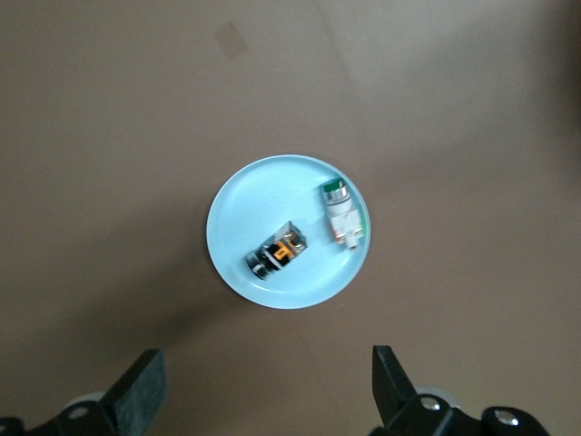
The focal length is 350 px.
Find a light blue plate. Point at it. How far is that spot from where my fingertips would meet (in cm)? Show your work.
Where the fingertips would meet: pixel (271, 355), depth ≈ 16.4 cm
Light blue plate: pixel (275, 191), depth ≈ 39.9 cm
Ahead = object depth - fingertip depth = 39.9 - 16.4 = 23.5 cm
Right of the fingertips ≈ -1.0 cm
Down from the fingertips ≈ -9.7 cm
Straight-line distance = √(ahead² + right² + down²) = √(23.5² + (-1.0)² + (-9.7)²) = 25.4 cm
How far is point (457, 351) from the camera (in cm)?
47.7
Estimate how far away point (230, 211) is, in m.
0.40
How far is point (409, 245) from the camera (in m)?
0.43
